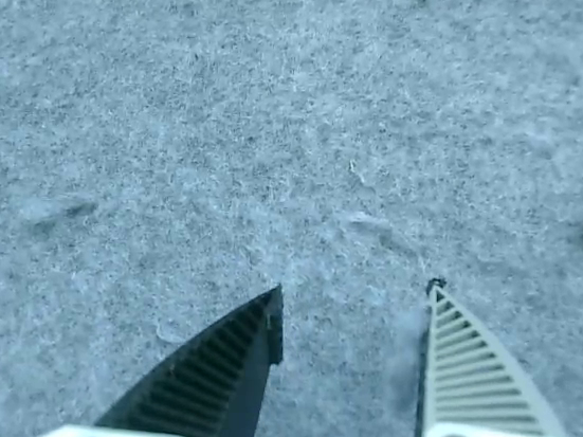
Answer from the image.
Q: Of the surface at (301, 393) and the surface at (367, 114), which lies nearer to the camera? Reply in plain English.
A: The surface at (301, 393) is in front.
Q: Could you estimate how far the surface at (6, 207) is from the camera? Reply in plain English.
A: 184 mm from the camera.
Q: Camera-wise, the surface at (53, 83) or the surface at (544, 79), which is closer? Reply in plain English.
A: The surface at (544, 79) is closer.
